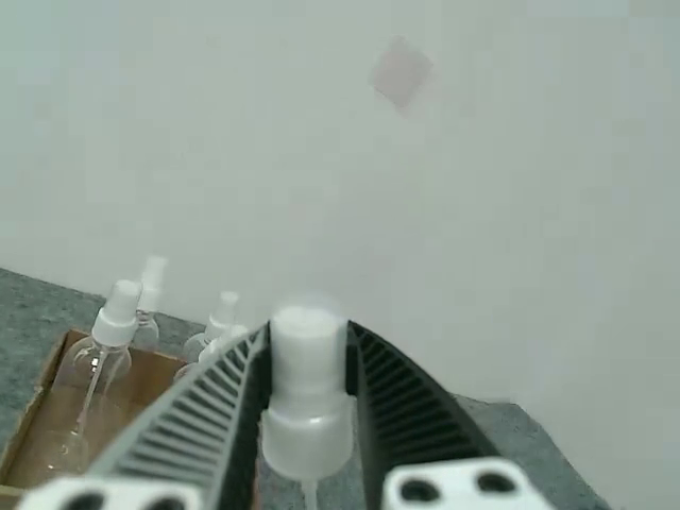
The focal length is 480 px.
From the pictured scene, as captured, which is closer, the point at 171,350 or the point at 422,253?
the point at 171,350

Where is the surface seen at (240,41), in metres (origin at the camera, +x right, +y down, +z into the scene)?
(-0.096, -0.210, 0.471)

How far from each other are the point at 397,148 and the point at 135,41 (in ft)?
0.962

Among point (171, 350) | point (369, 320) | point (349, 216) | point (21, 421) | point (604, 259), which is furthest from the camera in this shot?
point (604, 259)

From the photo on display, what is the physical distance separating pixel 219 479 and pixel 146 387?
37.3 centimetres

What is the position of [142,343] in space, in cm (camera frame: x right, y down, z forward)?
(-15.3, 6.8, 37.6)

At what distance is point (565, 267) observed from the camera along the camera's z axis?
0.728 m

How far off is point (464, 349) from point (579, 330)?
21.8 centimetres

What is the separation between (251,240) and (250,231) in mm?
12

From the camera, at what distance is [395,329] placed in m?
0.685

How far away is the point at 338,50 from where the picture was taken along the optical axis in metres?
0.500

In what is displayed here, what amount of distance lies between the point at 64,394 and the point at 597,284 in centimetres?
74.1

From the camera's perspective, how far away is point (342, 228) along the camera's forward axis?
1.933ft

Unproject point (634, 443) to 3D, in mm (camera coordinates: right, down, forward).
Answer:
(419, 264, 677)

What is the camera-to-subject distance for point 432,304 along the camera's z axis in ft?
2.243

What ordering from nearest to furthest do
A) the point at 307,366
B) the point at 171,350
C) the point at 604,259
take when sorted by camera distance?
1. the point at 307,366
2. the point at 171,350
3. the point at 604,259

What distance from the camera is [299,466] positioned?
5.22 inches

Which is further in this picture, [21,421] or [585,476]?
[585,476]

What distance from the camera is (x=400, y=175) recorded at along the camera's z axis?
58.1 cm

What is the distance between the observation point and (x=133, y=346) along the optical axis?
371 mm

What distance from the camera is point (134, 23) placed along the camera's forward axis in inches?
17.24

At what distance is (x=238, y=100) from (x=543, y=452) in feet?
2.176

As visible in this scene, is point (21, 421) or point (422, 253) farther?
point (422, 253)
